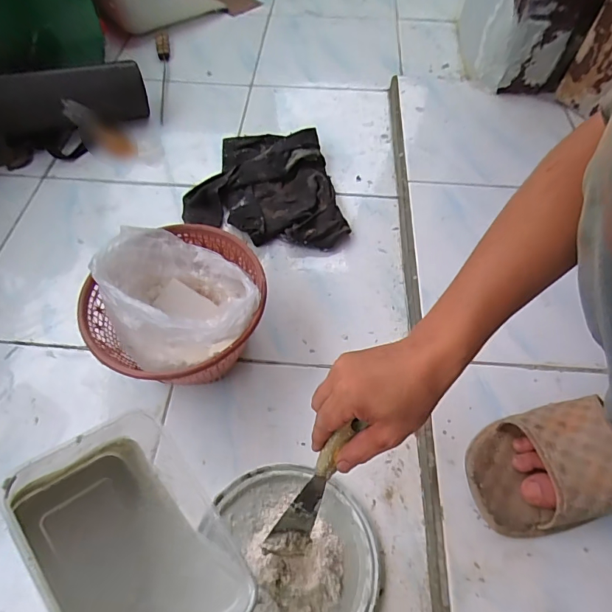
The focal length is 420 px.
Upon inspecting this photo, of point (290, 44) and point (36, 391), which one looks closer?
point (36, 391)

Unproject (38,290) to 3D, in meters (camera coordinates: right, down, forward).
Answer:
(-0.365, -0.021, 0.580)

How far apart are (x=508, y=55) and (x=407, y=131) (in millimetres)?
256

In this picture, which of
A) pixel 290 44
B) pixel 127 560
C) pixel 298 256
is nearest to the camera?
pixel 127 560

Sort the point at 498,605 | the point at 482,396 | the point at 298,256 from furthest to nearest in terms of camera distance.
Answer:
the point at 298,256, the point at 482,396, the point at 498,605

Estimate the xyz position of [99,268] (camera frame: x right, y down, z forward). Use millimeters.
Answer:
(-211, -38, 433)

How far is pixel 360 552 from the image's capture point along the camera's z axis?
0.41m

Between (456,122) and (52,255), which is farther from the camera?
(456,122)

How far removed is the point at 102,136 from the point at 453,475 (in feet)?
2.39

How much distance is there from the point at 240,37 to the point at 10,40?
0.48 meters

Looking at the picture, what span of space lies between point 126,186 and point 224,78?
39.7cm

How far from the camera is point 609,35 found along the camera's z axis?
706mm

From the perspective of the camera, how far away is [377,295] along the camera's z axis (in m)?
0.58

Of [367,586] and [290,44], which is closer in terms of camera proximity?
[367,586]

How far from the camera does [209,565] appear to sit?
32.8 centimetres

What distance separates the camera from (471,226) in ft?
1.97

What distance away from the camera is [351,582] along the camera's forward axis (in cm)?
39.2

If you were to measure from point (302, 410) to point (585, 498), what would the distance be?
27.5cm

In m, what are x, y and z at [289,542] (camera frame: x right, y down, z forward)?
(-0.015, 0.215, 0.387)

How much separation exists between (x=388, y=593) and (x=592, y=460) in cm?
21.9

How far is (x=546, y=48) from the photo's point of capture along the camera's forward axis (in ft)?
2.49

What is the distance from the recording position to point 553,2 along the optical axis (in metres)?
0.72

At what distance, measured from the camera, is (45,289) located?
0.58 m
